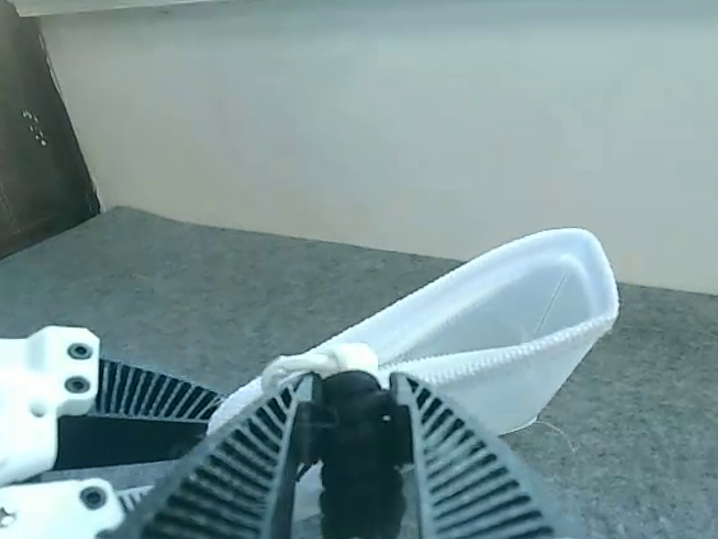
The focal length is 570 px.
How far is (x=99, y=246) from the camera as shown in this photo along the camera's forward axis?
0.789 m

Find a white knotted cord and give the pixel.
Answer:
[326, 363]

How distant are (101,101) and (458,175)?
1.673 feet

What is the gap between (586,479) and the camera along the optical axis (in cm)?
34.0

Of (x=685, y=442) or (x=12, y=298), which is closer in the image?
(x=685, y=442)

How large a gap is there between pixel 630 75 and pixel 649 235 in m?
0.146

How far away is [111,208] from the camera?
89.7 cm

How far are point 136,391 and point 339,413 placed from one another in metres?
0.090

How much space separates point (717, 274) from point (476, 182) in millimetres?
238

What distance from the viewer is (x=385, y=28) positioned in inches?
21.79

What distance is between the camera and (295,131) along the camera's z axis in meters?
0.661

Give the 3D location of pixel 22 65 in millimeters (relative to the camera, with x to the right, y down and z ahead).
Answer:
(-437, -265, 776)

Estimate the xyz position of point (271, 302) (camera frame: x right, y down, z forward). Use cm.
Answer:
(-9.0, 3.4, 59.9)

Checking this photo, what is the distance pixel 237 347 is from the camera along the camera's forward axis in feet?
1.721

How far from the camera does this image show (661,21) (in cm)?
43.3

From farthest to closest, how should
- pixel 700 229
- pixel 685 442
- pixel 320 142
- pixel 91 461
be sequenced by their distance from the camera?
1. pixel 320 142
2. pixel 700 229
3. pixel 685 442
4. pixel 91 461

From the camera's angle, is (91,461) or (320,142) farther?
(320,142)

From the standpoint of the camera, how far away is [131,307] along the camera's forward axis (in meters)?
0.629
